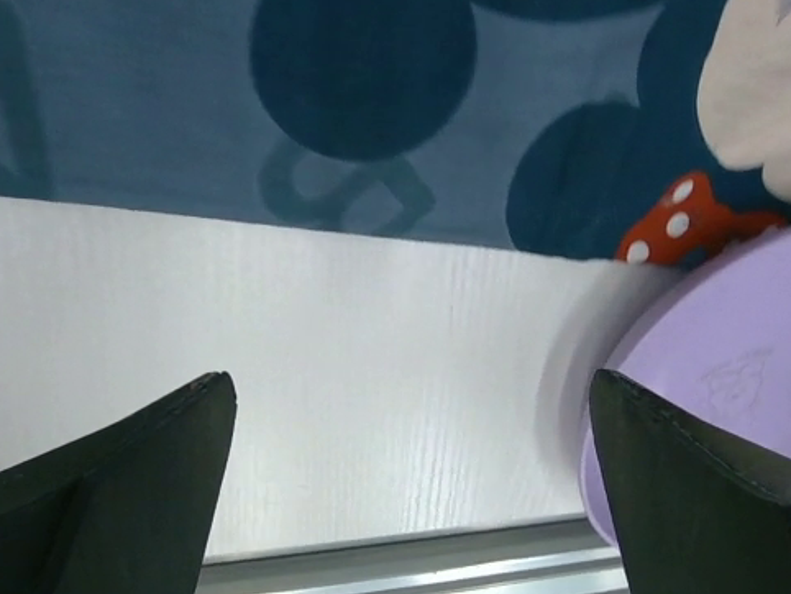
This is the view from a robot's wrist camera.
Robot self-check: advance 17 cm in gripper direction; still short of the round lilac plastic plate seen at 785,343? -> No
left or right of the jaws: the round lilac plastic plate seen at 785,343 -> Right
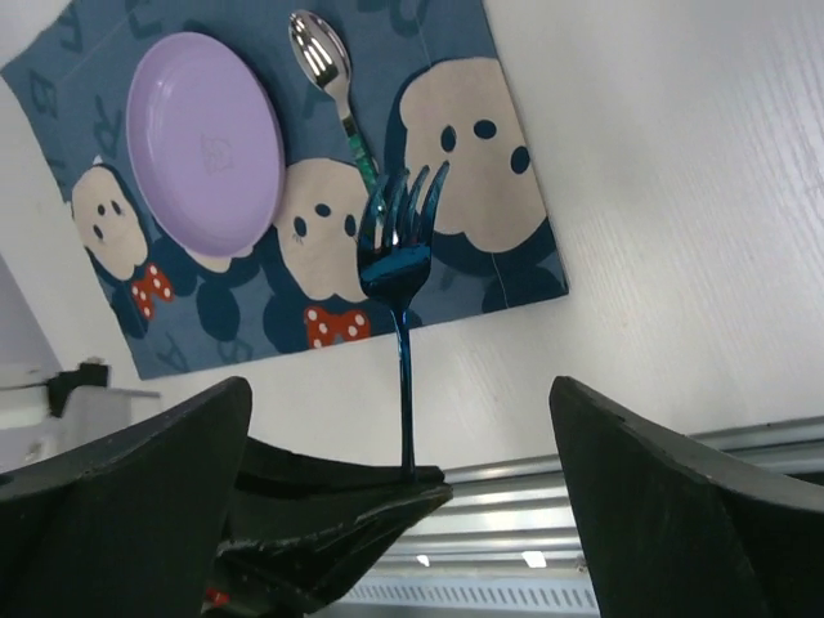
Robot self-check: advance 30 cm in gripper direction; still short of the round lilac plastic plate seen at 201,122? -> Yes
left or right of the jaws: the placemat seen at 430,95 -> Right
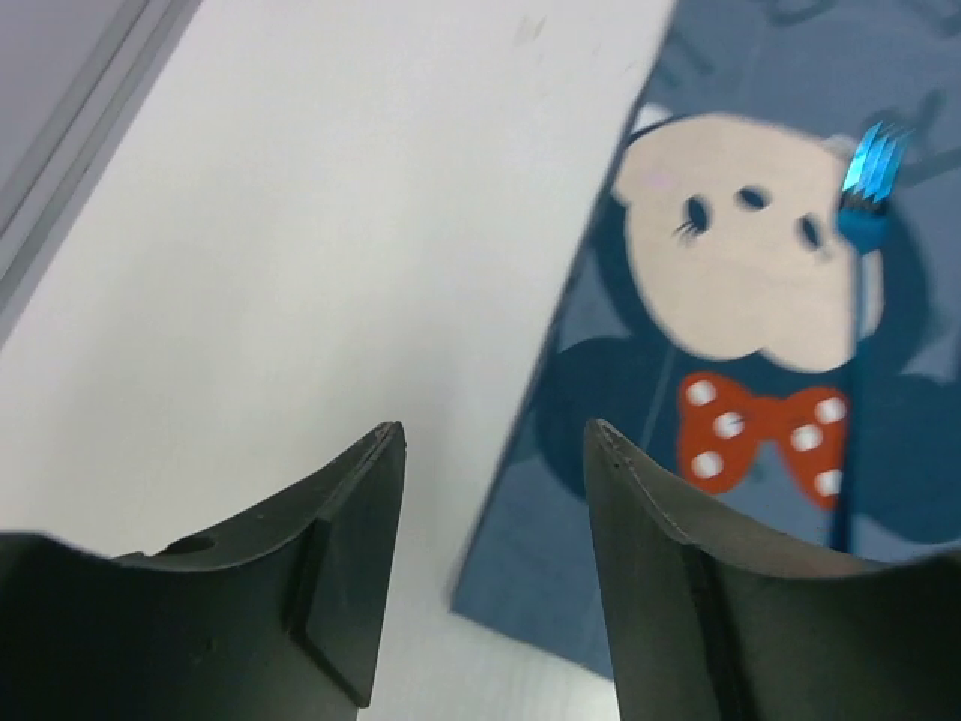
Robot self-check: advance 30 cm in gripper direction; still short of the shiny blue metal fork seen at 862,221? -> No
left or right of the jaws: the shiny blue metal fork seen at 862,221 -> Right
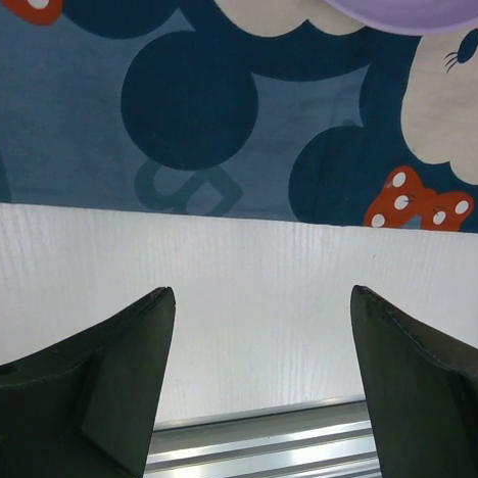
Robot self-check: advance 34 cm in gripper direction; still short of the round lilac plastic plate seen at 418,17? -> No
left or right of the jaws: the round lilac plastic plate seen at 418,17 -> Right
